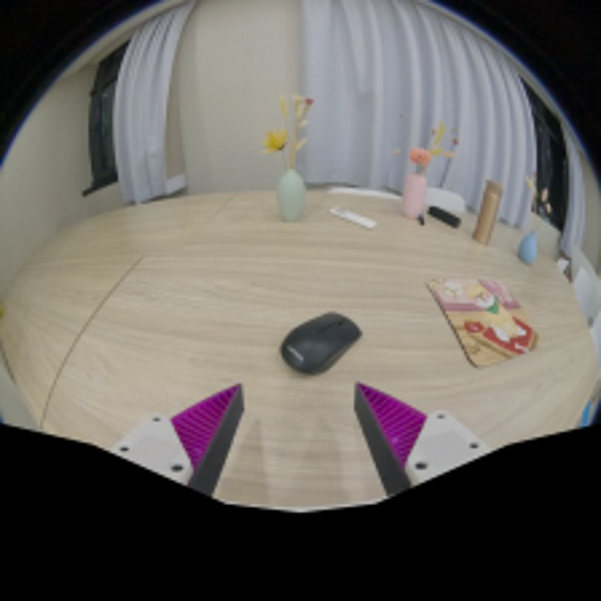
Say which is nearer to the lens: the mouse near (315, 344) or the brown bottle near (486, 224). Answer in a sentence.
From the camera's viewpoint, the closer of the mouse near (315, 344) and the brown bottle near (486, 224) is the mouse.

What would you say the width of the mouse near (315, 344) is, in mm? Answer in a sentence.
The span of the mouse near (315, 344) from edge to edge is 56 mm.

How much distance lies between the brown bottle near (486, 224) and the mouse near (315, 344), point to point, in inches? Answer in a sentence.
Measured point to point, the brown bottle near (486, 224) and the mouse near (315, 344) are 27.0 in apart.

